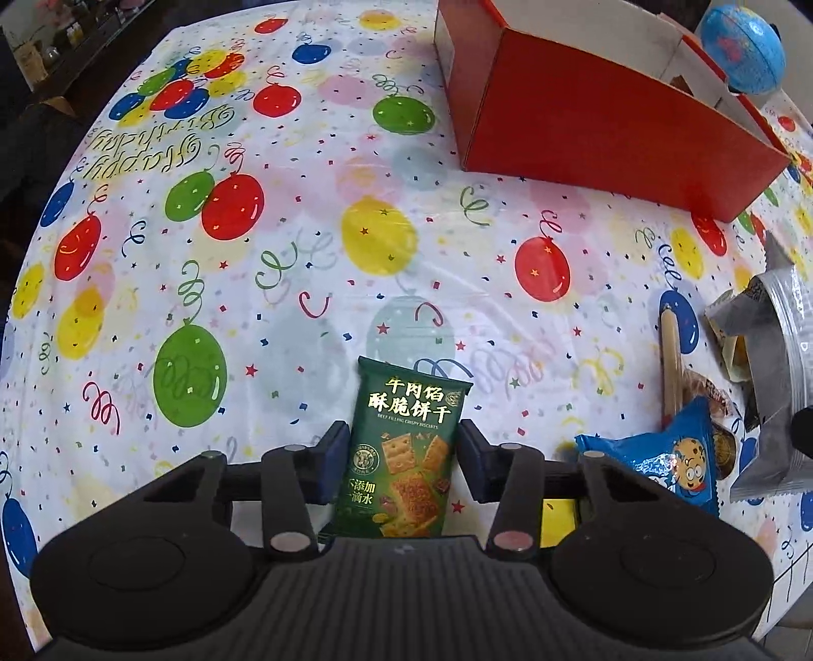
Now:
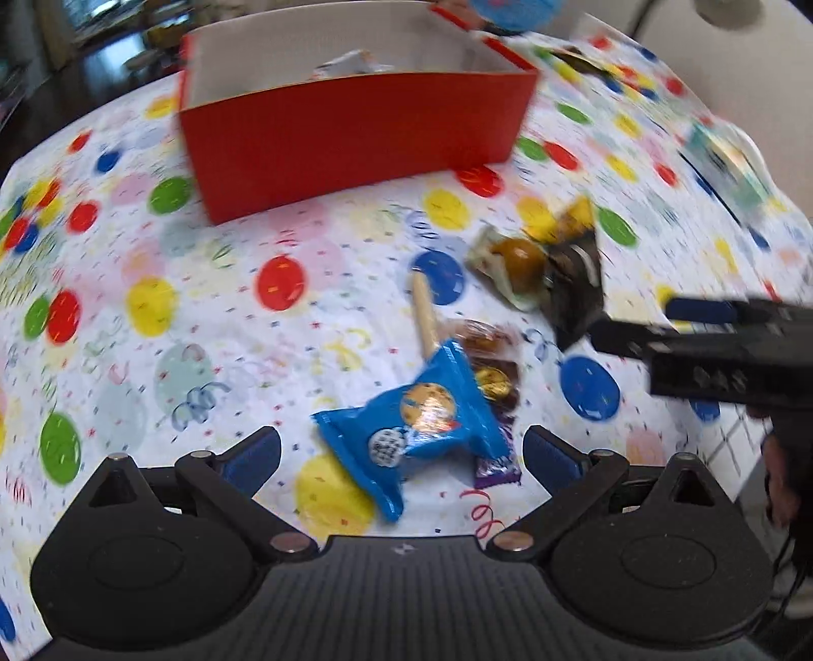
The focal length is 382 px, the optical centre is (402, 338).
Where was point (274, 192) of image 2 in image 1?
[546, 164]
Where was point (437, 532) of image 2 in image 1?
hidden
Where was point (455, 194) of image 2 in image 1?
[694, 240]
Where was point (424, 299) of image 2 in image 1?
[673, 342]
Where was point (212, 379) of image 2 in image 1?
[452, 355]
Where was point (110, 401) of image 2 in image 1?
[291, 338]
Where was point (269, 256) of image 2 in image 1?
[532, 233]
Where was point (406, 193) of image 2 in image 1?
[656, 220]
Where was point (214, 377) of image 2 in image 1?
[454, 353]
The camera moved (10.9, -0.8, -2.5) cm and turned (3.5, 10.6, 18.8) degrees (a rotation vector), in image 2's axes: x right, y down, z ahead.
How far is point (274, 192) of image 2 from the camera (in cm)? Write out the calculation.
Same point in image 1: (546, 164)
Lens distortion: too large to triangulate
Depth by eye ≈ 25.8 cm
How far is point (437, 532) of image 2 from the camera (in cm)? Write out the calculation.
Same point in image 1: hidden, so can't triangulate
Depth by eye ≈ 18.7 cm
